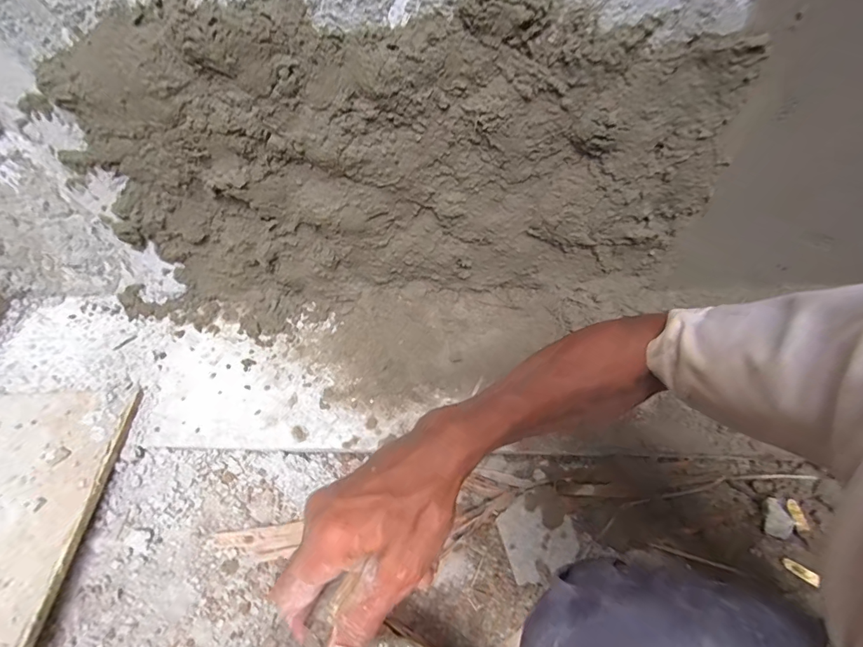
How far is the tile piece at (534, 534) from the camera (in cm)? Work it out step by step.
Edge pixels: (517, 497), (546, 584)
Actual span ≈ 13.4 cm
Apparent span = √((546 - 517)² + (584 - 497)²) = 92 px
Focal length ≈ 440 px
Distance from the camera = focal length × actual span / apparent span = 440 × 13.4 / 92 = 64.1 cm
